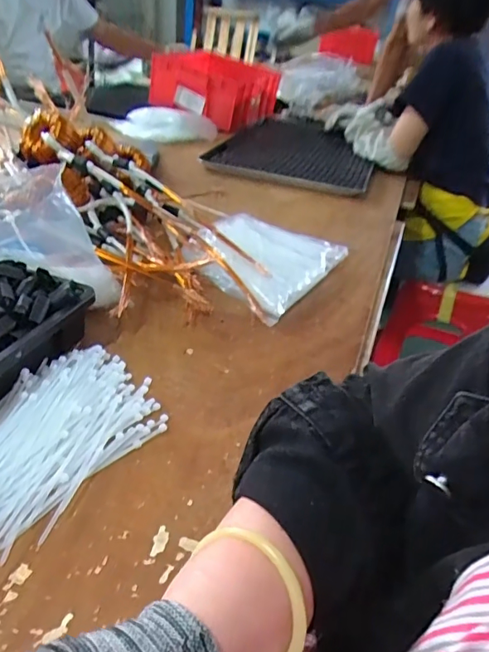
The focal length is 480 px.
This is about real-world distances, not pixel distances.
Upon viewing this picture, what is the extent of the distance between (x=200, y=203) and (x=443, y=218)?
2.711 ft

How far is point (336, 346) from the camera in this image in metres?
0.612

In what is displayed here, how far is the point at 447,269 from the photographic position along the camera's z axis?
1.446 metres

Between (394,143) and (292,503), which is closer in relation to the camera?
(292,503)

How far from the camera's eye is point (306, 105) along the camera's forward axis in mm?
1784

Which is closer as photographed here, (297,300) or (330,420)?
(330,420)

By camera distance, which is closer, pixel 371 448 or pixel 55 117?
pixel 371 448

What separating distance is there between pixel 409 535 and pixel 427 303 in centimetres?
130.6

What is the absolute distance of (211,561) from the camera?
0.748 ft

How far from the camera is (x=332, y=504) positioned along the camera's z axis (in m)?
0.261

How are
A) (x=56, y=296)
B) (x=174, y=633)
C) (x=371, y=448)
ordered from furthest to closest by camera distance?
(x=56, y=296)
(x=371, y=448)
(x=174, y=633)

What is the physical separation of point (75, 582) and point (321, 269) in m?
0.538

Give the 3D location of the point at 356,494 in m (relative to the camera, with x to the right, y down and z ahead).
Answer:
(0.063, 0.094, 0.269)

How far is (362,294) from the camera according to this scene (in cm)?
73.7

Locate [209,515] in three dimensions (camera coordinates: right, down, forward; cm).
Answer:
(-2.9, 15.4, 39.2)

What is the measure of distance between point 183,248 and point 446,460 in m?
0.512

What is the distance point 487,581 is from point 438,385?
108mm

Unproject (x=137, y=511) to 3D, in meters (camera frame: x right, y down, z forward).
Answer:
(-0.087, 0.149, 0.389)

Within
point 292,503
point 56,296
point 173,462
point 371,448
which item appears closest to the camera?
point 292,503

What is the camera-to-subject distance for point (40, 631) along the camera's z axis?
311 mm

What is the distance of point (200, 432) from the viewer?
0.462 m

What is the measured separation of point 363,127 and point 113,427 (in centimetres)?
132.8

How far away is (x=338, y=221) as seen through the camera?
993mm
